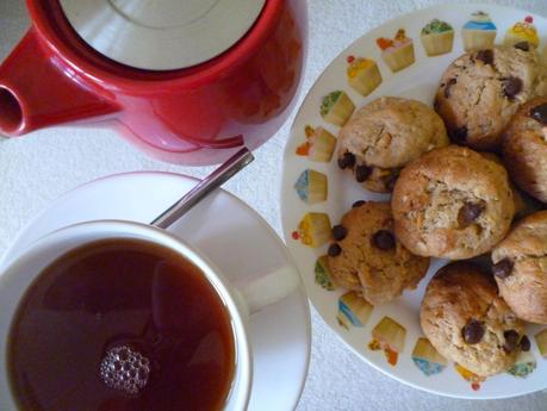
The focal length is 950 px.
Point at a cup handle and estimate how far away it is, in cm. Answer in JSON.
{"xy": [268, 288], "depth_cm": 34.5}
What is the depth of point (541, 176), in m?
0.418
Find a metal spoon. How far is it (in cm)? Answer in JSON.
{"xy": [204, 188], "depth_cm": 38.0}
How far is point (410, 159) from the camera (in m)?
0.431
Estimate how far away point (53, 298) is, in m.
0.354
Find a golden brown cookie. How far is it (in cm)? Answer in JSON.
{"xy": [452, 204], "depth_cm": 41.0}
